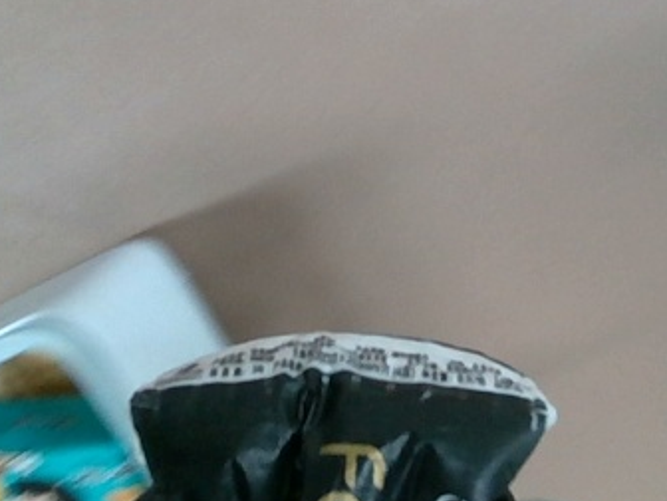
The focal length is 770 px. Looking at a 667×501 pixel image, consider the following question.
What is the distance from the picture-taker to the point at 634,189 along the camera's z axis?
1.225ft

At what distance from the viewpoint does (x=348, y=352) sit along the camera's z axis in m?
0.129

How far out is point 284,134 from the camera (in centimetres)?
37.8

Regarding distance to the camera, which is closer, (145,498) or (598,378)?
(145,498)

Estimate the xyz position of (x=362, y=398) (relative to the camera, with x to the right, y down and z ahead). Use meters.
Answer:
(0.005, 0.022, 0.119)

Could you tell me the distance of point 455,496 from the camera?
0.113m

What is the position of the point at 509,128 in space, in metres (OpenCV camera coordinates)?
(0.086, -0.060, 0.368)

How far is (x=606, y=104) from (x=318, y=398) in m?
0.291

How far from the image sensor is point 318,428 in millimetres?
118

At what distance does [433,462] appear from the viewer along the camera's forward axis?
11.5 centimetres

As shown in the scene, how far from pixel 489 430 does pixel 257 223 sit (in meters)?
0.289

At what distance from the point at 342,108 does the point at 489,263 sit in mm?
109

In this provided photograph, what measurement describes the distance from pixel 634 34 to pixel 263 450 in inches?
12.08

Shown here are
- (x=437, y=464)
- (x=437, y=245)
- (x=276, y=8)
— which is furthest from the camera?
(x=437, y=245)

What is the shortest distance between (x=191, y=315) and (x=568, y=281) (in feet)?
0.629

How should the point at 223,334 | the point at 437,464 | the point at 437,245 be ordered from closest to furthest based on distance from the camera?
the point at 437,464
the point at 437,245
the point at 223,334

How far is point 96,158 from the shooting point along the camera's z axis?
15.38 inches

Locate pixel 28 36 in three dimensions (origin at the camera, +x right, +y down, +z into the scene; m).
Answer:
(-0.147, -0.103, 0.373)

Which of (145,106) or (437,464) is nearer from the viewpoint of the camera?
(437,464)

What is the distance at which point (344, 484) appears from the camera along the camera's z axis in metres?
0.113

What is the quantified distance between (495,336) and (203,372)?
0.300m

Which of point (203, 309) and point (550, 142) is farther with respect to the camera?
point (203, 309)

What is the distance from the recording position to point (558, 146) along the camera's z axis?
0.369 m
